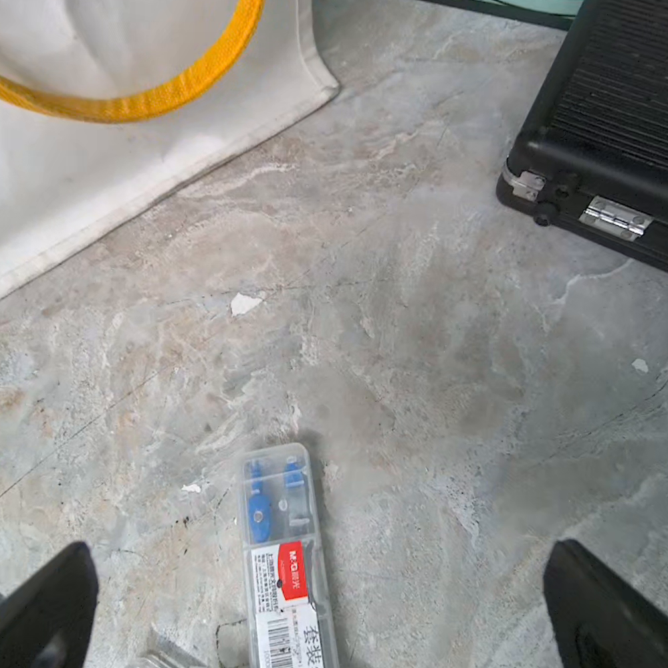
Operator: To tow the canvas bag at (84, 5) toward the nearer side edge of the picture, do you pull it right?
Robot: no
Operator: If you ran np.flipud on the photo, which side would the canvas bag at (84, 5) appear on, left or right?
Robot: left
